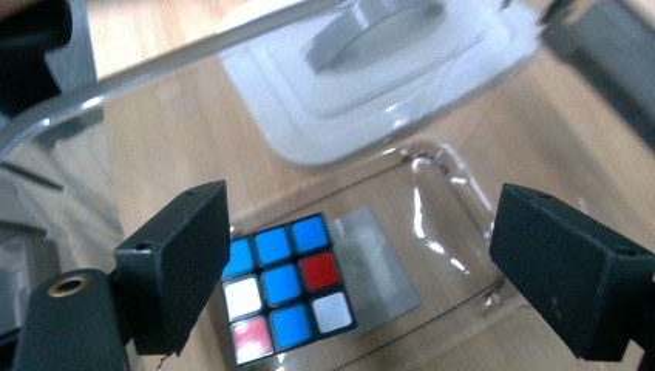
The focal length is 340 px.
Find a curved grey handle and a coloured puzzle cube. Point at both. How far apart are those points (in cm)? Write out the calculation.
Curved grey handle: pixel (331, 45), depth ≈ 28.0 cm
Coloured puzzle cube: pixel (289, 309), depth ≈ 15.0 cm
Offset in the image plane ≈ 17.3 cm
Depth offset = 28.0 − 15.0 = 13.0 cm
Distance = √(offset in the image plane² + depth offset²) = √(17.3² + 13.0²) = 21.6 cm
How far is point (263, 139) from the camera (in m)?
0.251
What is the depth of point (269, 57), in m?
0.278
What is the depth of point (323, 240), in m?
0.162
